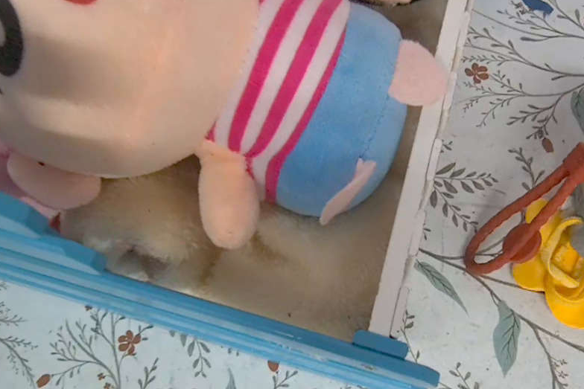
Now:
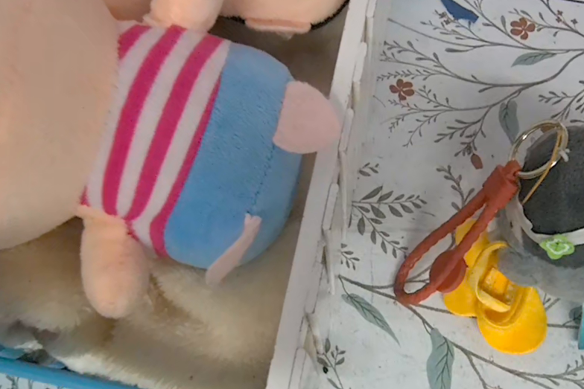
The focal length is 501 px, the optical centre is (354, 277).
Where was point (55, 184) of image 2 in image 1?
[194, 114]
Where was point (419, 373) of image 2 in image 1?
[486, 341]
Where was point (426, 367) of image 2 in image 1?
[493, 336]
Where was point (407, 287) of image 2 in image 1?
[477, 258]
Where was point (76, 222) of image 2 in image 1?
[192, 161]
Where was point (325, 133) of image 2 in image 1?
[433, 90]
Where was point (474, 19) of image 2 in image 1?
[548, 11]
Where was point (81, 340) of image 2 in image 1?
[185, 273]
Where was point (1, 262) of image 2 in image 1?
[124, 192]
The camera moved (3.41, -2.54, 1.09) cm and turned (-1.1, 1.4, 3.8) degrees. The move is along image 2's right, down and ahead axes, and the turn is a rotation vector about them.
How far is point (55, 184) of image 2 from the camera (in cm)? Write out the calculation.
Match in image 1: (194, 114)
Lens distortion: small, but non-square pixels can throw off triangulation
Depth ≈ 16.8 cm
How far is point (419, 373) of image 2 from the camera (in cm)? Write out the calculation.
Match in image 1: (486, 341)
Lens distortion: small, but non-square pixels can throw off triangulation
Depth ≈ 27.4 cm
